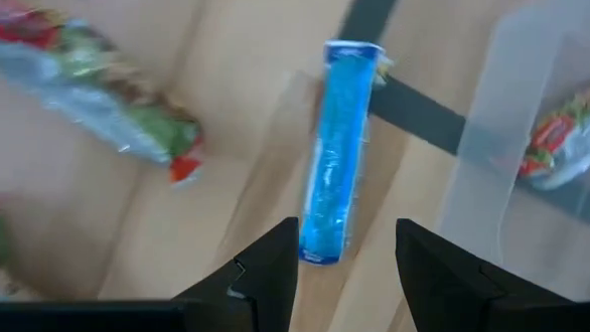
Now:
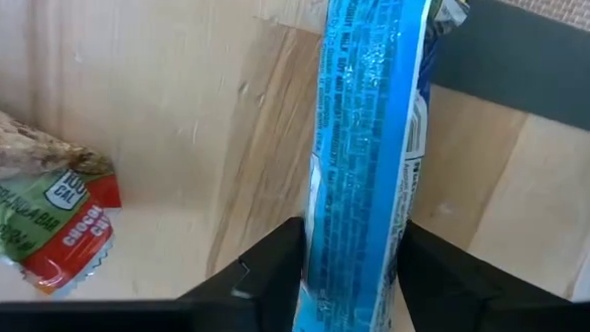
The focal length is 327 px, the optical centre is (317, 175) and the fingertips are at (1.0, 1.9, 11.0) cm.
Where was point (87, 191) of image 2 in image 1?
[195, 138]
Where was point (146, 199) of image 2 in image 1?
[220, 153]
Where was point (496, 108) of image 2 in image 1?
[397, 128]
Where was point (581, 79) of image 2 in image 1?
[432, 121]
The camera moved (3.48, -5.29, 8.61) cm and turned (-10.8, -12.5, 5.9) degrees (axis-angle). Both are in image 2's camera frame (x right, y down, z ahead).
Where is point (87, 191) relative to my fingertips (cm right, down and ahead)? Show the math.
Match in image 1: (195, 138)
Lens distortion: small
With the camera's turn undone = (195, 138) rotated by (10.8, 12.5, -5.9) degrees = (262, 86)
Disparity in x = 262 − 87 = 175 px
Pixels from centre = 262 − 317 = -55 px
Depth = (focal length × move right − pixels from centre × move ahead) ÷ disparity = (327 × 3.48 − (-55) × 8.61) ÷ 175 = (1137.96 − (-473.55)) ÷ 175 = 1611.51 ÷ 175 = 9.2 cm
Right of the camera = (x − centre x) × depth ÷ focal length = (87 − 317) × 9.2 ÷ 327 = -6.5 cm
Down from the camera = (y − centre y) × depth ÷ focal length = (191 − 175) × 9.2 ÷ 327 = 0.5 cm
Offset = (right, down, depth) − fingertips = (-6.5, 0.5, 9.2) − (1.0, 1.9, 11.0) = (-7.5, -1.4, -1.8) cm
Between the fingers? no
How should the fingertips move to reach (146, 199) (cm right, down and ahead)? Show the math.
Match in image 1: (220, 153)
Lens distortion: small
With the camera's turn undone = (220, 153) rotated by (10.8, 12.5, -5.9) degrees = (288, 98)
Disparity in x = 288 − 146 = 142 px
Pixels from centre = 288 − 317 = -29 px
Depth = (focal length × move right − pixels from centre × move ahead) ÷ disparity = (327 × 3.48 − (-29) × 8.61) ÷ 142 = (1137.96 − (-249.69)) ÷ 142 = 1387.65 ÷ 142 = 9.8 cm
Right of the camera = (x − centre x) × depth ÷ focal length = (146 − 317) × 9.8 ÷ 327 = -5.1 cm
Down from the camera = (y − centre y) × depth ÷ focal length = (199 − 175) × 9.8 ÷ 327 = 0.7 cm
Offset = (right, down, depth) − fingertips = (-5.1, 0.7, 9.8) − (1.0, 1.9, 11.0) = (-6.1, -1.2, -1.2) cm
Between the fingers? no
